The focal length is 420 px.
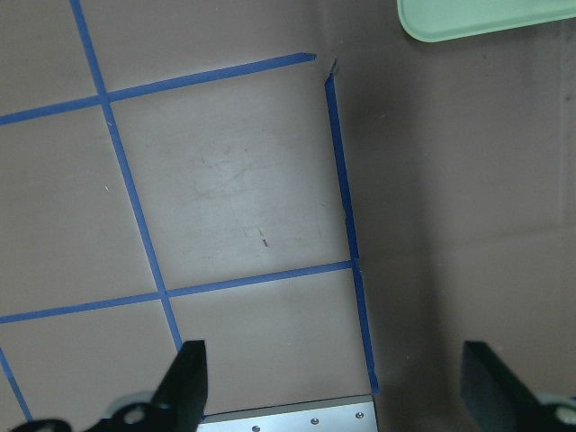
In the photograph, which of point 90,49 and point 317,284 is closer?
point 90,49

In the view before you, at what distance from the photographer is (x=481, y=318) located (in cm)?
52.8

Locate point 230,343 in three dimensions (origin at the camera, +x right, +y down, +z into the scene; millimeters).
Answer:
(-84, 165, 545)

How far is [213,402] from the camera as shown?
1.889 ft

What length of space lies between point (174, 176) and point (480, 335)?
1.396ft

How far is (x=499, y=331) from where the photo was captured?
1.751 ft

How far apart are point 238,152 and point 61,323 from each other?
32.6 centimetres

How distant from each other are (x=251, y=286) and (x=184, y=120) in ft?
0.695

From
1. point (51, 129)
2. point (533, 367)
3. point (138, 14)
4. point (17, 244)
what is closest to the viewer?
point (138, 14)

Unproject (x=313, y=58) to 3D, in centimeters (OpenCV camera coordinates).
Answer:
(1.8, -16.2, 43.2)

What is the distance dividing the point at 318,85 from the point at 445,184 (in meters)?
0.179

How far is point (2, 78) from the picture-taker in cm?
44.2

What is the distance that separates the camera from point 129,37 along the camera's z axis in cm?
42.7

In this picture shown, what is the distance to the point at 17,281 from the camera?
20.52 inches

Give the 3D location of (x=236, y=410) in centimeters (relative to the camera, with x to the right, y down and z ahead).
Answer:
(-8.2, 26.9, 57.9)

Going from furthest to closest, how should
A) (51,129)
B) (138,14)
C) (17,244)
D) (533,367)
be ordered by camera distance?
(533,367), (17,244), (51,129), (138,14)

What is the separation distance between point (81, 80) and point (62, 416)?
0.461 m

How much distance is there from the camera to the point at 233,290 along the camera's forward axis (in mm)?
520

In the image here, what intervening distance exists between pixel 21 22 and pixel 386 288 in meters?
0.492

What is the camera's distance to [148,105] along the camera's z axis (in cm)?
44.9

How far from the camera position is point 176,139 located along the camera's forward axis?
0.460 meters

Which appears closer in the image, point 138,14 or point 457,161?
point 138,14

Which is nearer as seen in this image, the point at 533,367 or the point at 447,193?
the point at 447,193
